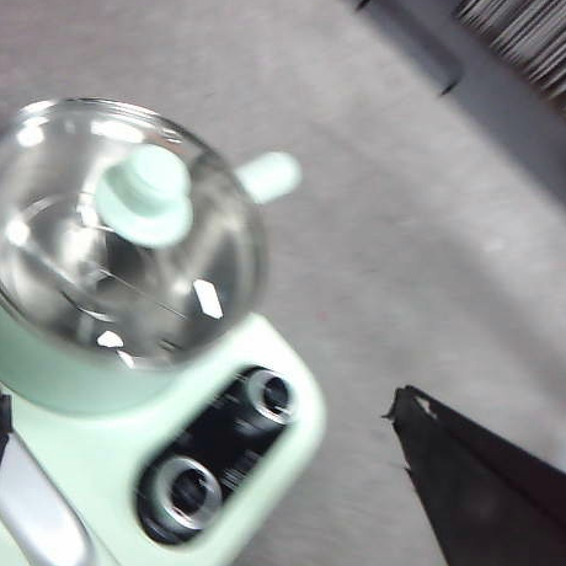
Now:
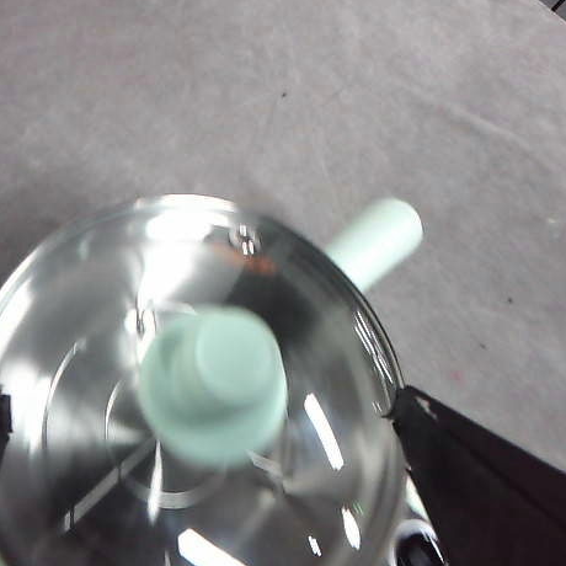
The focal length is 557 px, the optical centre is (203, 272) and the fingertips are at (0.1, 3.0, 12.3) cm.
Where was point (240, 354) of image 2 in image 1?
[166, 173]
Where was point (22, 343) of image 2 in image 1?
[9, 176]
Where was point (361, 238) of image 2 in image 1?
[252, 171]
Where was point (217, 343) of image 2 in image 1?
[150, 163]
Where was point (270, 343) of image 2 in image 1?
[184, 174]
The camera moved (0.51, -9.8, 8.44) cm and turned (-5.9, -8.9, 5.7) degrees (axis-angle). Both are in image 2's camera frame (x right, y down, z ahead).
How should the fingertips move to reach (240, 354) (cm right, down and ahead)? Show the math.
In image 1: (166, 173)
Lens distortion: small
Corrected for the turn = (166, 173) rotated by (5.9, 8.9, -5.7) degrees = (240, 112)
Shift in y = 112 - 354 = -242 px
Pixels from centre = 112 - 272 = -160 px
Depth = (focal length × move down - pixels from centre × move ahead) / shift = (557 × (-9.8) - (-160) × 8.44) / (-242) = (-5458.6 - (-1350.4)) / (-242) = -4108.2 / (-242) = 17.0 cm
Right of the camera = (x - centre x) × depth / focal length = (240 - 203) × 17.0 / 557 = 1.1 cm
Down from the camera = (y - centre y) × depth / focal length = (354 - 272) × 17.0 / 557 = 2.5 cm
Offset = (right, down, depth) - fingertips = (1.1, 2.5, 17.0) - (0.1, 3.0, 12.3) = (1.0, -0.5, 4.7) cm
Between the fingers? no
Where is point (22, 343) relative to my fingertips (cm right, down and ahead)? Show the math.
In image 1: (9, 176)
Lens distortion: small
Corrected for the turn = (9, 176) rotated by (5.9, 8.9, -5.7) degrees = (88, 136)
Shift in y = 136 - 343 = -207 px
Pixels from centre = 136 - 272 = -136 px
Depth = (focal length × move down - pixels from centre × move ahead) / shift = (557 × (-9.8) - (-136) × 8.44) / (-207) = (-5458.6 - (-1147.84)) / (-207) = -4310.76 / (-207) = 20.8 cm
Right of the camera = (x - centre x) × depth / focal length = (22 - 203) × 20.8 / 557 = -6.8 cm
Down from the camera = (y - centre y) × depth / focal length = (343 - 272) × 20.8 / 557 = 2.7 cm
Offset = (right, down, depth) - fingertips = (-6.8, 2.7, 20.8) - (0.1, 3.0, 12.3) = (-6.9, -0.3, 8.5) cm
Between the fingers? no
